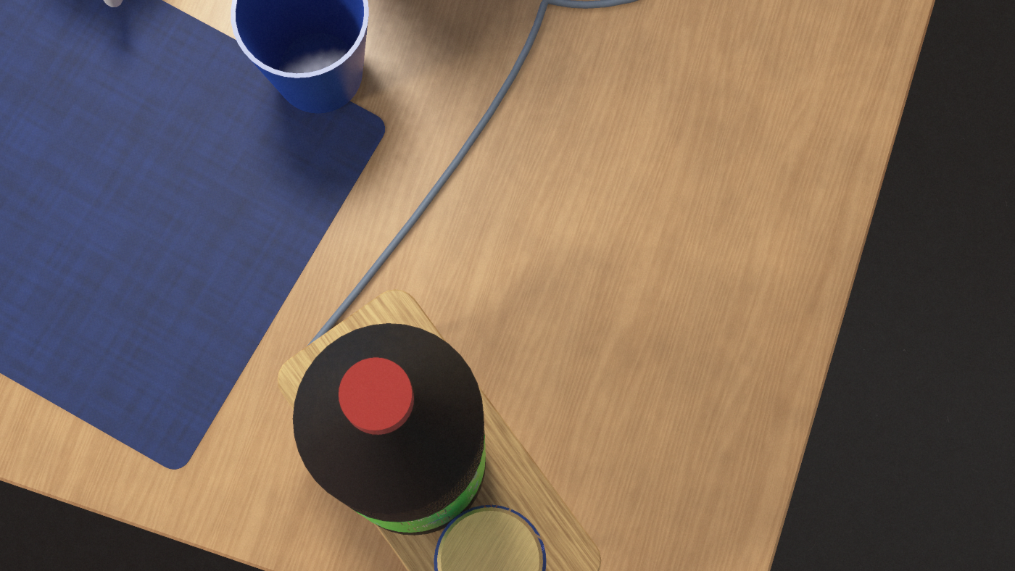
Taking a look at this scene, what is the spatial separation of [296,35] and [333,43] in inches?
1.02

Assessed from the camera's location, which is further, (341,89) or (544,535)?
(341,89)

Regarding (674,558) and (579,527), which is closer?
(579,527)

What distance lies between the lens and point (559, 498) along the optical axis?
2.973 feet

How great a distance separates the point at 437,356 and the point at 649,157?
16.35 inches

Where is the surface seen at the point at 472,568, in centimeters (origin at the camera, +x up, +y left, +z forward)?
(-15.3, 1.9, 79.9)

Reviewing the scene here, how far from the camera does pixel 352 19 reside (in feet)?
3.308

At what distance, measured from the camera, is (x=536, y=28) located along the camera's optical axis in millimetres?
1059

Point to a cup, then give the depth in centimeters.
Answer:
(305, 47), 105.4 centimeters

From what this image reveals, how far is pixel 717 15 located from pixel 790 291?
0.208 metres

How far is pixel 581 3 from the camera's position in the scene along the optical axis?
3.487ft

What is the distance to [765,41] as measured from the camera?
3.490ft

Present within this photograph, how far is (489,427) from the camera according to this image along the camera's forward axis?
915mm

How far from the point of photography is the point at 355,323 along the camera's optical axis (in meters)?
0.927

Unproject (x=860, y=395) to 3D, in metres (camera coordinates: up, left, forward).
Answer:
(-0.144, -0.465, 1.948)

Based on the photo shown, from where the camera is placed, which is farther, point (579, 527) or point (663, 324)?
point (663, 324)

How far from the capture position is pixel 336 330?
0.926 metres

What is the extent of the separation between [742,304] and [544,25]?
24.5 cm
